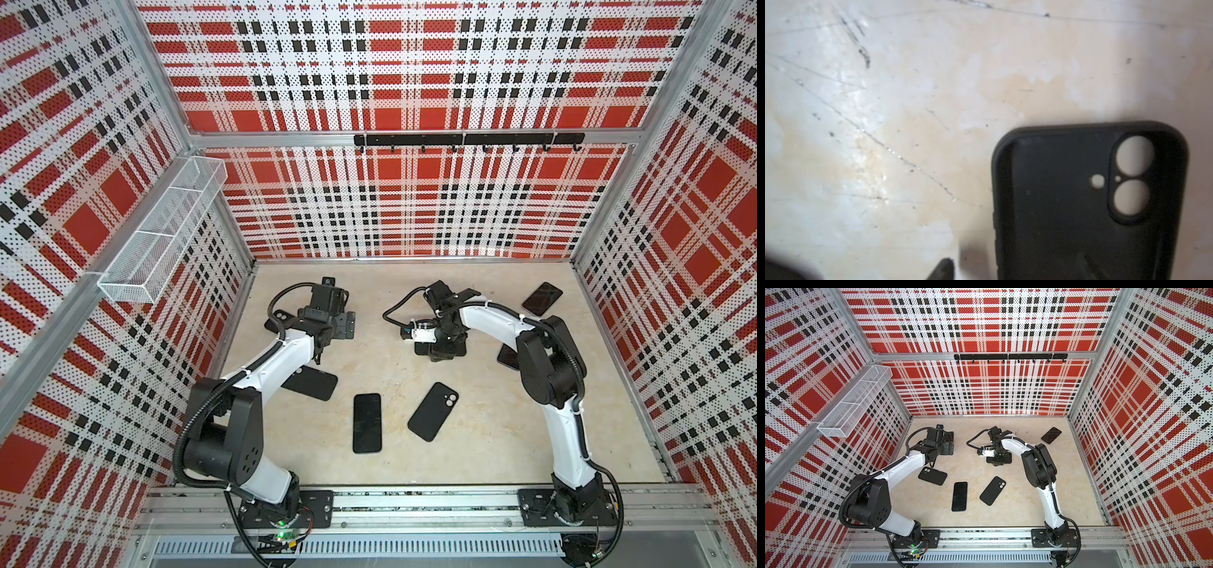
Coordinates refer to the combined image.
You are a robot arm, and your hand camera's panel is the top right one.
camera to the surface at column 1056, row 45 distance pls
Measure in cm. About 8.2 centimetres from the camera.
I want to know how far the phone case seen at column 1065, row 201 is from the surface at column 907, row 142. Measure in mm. I'd say 68 millimetres.
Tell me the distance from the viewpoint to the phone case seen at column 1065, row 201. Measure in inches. About 3.7 inches.
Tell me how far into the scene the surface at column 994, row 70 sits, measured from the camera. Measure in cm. Estimated at 8.6 centimetres.
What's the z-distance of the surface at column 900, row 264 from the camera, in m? The surface at column 900, row 264 sits about 0.106 metres away.
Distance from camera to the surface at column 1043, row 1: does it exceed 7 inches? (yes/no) No.
